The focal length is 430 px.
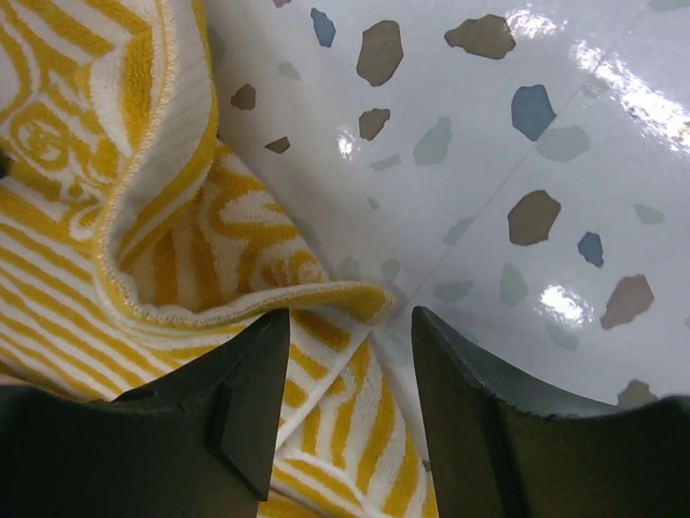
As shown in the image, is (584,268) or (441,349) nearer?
(441,349)

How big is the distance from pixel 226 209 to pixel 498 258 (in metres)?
0.100

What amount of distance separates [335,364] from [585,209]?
10.3 cm

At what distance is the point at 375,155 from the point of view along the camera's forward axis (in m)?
0.144

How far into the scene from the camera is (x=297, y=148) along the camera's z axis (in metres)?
0.153

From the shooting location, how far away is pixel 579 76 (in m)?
0.117

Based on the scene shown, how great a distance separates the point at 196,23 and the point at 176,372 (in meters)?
0.096

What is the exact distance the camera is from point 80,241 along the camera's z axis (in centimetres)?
19.4

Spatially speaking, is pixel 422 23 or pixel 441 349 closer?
pixel 441 349

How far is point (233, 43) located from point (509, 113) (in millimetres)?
96

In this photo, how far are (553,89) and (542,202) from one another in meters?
0.033

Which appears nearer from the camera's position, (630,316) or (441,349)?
(441,349)

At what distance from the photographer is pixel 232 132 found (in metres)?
0.159

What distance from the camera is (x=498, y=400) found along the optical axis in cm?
6.8

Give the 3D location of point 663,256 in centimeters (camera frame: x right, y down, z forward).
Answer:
(9.4, -0.3, 12.7)

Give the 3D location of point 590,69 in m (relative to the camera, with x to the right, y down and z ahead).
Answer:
(0.065, -0.054, 0.116)

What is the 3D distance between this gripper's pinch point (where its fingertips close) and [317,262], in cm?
2.7

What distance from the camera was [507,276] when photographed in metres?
0.145

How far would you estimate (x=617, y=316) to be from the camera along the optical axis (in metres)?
0.138

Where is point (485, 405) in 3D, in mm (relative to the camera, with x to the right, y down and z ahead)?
(21, 23, 68)

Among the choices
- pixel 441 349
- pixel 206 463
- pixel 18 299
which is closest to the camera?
pixel 206 463

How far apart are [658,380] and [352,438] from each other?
116mm

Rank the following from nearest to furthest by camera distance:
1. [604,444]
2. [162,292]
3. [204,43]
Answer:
[604,444] → [204,43] → [162,292]

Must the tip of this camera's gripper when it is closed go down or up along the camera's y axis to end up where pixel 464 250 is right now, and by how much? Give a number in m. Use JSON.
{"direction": "up", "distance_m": 0.023}

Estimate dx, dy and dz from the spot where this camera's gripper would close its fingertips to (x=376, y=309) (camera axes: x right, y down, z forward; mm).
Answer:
(10, -1, 11)

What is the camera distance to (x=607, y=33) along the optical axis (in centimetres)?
11.1

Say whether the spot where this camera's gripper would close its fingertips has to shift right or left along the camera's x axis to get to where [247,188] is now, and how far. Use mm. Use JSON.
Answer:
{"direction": "left", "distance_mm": 38}
